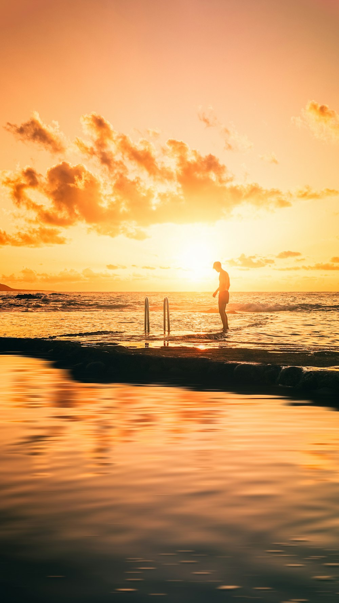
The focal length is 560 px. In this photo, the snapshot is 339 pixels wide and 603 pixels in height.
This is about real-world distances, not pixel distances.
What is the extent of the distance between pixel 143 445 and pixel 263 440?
1.19 m

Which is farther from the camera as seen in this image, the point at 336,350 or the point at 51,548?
the point at 336,350

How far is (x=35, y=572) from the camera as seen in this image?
2.82 metres

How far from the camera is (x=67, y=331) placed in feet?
71.6

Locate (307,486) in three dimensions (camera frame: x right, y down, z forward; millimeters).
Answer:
(1017, 1364, 4102)

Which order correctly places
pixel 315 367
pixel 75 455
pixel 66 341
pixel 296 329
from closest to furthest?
pixel 75 455 < pixel 315 367 < pixel 66 341 < pixel 296 329

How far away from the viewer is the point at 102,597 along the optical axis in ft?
8.48

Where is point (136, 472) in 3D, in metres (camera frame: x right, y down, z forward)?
(-0.27, 1.37, 4.48)

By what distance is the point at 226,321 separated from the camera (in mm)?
20062

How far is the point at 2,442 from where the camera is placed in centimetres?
548

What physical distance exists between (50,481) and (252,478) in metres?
1.56

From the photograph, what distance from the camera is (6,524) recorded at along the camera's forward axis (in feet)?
11.3

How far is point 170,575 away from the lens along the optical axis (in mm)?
2777

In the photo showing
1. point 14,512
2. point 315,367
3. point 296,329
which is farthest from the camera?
point 296,329

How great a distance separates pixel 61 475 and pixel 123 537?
4.27 ft

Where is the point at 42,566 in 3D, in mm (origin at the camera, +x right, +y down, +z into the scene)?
(-656, 1371, 2885)

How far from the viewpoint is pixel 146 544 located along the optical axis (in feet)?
10.3

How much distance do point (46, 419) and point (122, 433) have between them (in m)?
1.16

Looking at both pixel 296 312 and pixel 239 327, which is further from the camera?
pixel 296 312

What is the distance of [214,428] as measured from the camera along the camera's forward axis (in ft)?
19.7

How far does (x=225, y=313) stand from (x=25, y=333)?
7.45 m

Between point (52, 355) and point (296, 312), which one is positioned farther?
point (296, 312)

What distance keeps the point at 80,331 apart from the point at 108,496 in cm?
1825
